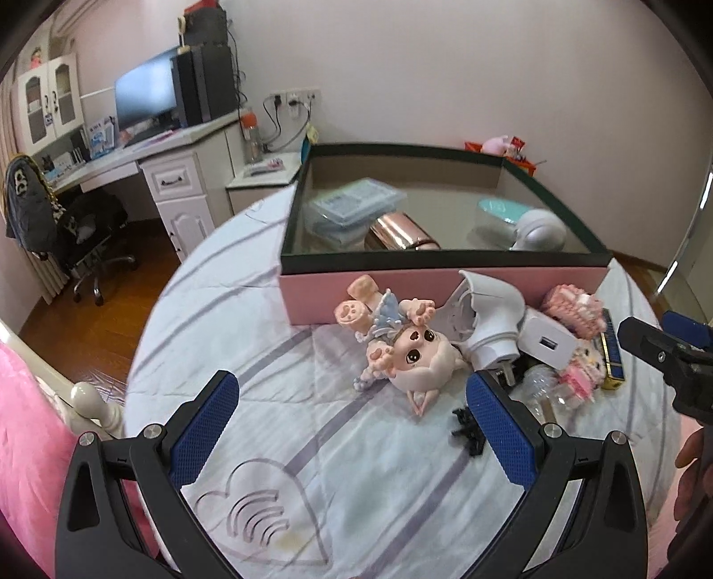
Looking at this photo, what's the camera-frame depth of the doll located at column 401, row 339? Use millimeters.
About 141 mm.

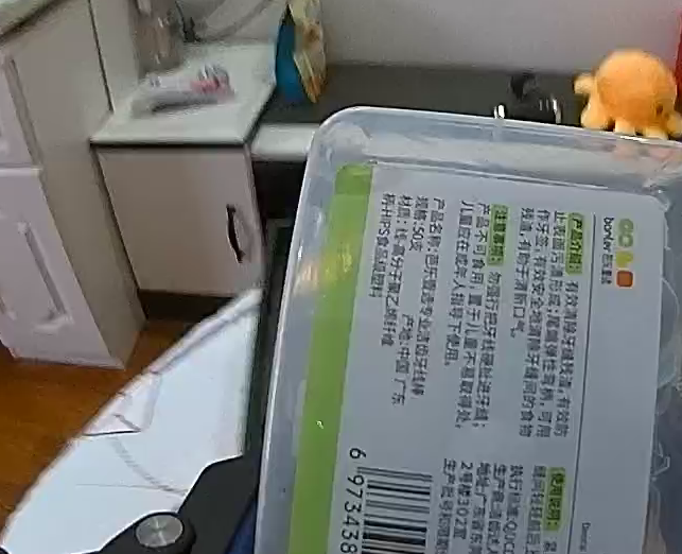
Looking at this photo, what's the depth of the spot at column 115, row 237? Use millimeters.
About 1225 mm.

